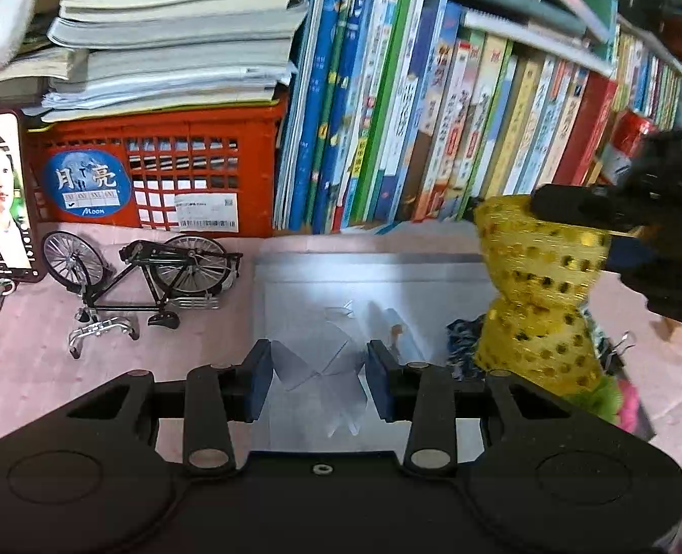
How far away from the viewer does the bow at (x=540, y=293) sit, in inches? That's 6.3 inches.
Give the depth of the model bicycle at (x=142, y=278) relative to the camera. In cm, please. 28.9 centimetres from the camera.
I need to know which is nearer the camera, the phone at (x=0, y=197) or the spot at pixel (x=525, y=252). Pretty sure it's the spot at pixel (x=525, y=252).
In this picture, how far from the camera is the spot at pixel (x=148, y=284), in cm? Looks like 27.7 centimetres.
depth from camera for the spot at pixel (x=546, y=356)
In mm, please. Looks like 167 millimetres.
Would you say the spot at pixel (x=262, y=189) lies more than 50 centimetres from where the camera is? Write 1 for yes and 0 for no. 0
